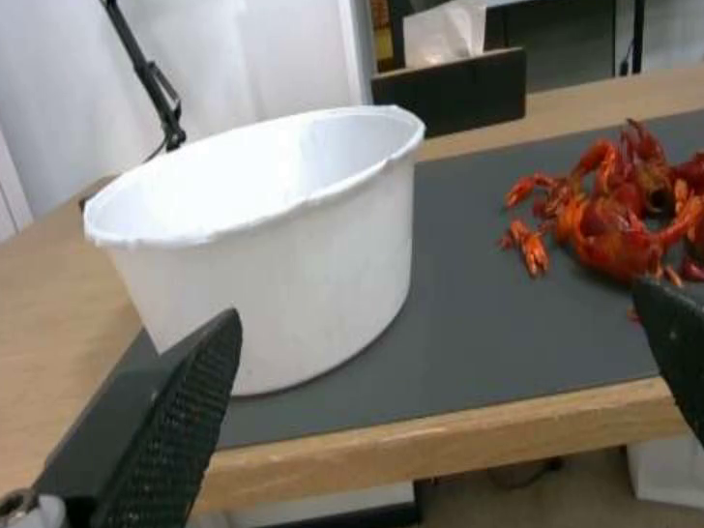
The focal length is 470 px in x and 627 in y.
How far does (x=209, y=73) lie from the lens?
2.945ft

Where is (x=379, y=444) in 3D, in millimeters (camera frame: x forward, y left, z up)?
(254, -16, -73)

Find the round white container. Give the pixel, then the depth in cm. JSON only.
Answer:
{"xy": [268, 228], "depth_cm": 26.3}

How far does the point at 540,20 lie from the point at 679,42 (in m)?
0.81

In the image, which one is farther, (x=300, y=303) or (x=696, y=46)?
(x=696, y=46)

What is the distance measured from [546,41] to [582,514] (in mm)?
2151

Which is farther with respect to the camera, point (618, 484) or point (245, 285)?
point (618, 484)

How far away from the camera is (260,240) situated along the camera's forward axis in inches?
10.42

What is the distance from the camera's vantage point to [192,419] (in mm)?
92

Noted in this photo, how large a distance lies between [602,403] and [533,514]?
97.7 cm

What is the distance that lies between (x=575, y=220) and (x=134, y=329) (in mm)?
361

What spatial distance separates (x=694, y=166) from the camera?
37.0cm

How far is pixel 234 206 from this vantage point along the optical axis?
460 millimetres

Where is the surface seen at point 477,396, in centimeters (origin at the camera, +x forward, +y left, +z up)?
(25.5, -7.0, -5.5)

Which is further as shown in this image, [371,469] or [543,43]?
[543,43]

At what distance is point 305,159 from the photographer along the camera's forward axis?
471 mm

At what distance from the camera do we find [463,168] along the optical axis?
530mm

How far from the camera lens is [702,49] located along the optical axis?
8.206 ft
